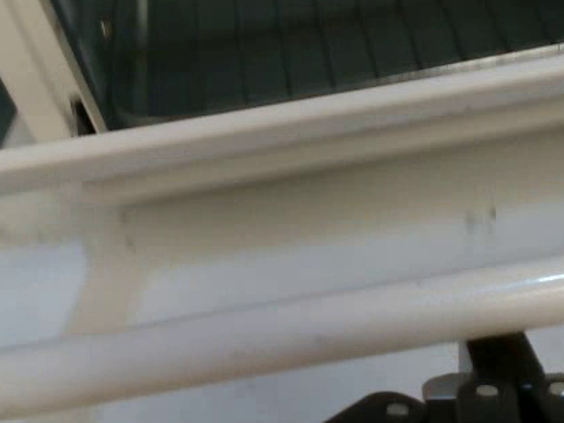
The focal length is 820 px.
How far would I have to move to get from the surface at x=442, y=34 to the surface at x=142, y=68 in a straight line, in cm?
17.0cm
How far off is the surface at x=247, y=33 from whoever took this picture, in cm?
47.9cm
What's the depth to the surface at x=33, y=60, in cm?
38.0cm
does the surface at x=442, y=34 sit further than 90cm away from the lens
Nope
